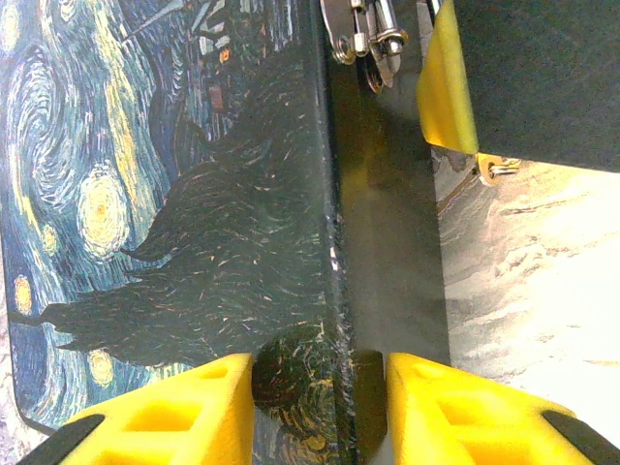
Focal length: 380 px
### Compute the depth of point (80, 323) in camera coordinates. No need to be exact.
Around 13 centimetres.

### Compute the depth of point (84, 169) in camera coordinates. No need to be exact.
Around 13 centimetres.

### Compute the depth of point (93, 317) in camera coordinates. No need to be exact.
Around 13 centimetres.

### Compute the depth of point (342, 188) in camera coordinates. No need to be exact.
Around 8 centimetres.

